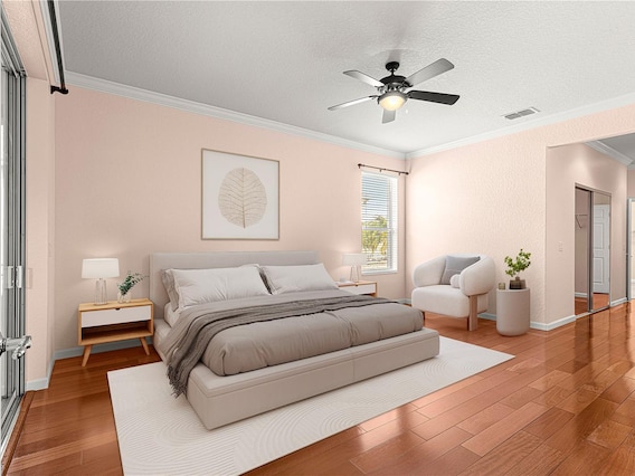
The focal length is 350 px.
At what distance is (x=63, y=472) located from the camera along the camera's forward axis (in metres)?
1.83

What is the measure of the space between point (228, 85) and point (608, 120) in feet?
14.3

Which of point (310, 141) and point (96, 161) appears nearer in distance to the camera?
point (96, 161)

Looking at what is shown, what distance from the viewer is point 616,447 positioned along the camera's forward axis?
6.82 feet

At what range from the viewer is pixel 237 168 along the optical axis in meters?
4.65

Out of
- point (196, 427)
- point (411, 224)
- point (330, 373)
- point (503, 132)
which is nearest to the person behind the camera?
point (196, 427)

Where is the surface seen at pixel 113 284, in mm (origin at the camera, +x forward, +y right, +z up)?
(3792, -2217, -504)

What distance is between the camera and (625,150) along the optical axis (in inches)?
239

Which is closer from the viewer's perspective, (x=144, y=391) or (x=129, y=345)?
(x=144, y=391)

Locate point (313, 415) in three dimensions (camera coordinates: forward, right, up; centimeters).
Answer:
(240, -3, -121)

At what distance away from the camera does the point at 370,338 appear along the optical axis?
9.88 ft

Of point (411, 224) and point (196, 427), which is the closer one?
point (196, 427)

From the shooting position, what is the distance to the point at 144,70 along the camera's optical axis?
343cm

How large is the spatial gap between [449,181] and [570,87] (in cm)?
229

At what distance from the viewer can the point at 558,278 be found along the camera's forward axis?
4.89 meters

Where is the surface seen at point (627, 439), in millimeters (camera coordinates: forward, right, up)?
(2154, 1883, -1226)

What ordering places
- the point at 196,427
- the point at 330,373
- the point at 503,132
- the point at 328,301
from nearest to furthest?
1. the point at 196,427
2. the point at 330,373
3. the point at 328,301
4. the point at 503,132

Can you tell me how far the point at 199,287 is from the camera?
3.62m

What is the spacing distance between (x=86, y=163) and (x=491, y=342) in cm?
488

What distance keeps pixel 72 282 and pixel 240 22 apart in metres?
2.97

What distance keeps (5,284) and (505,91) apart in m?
4.86

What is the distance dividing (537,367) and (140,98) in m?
4.94

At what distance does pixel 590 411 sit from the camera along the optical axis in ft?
8.16
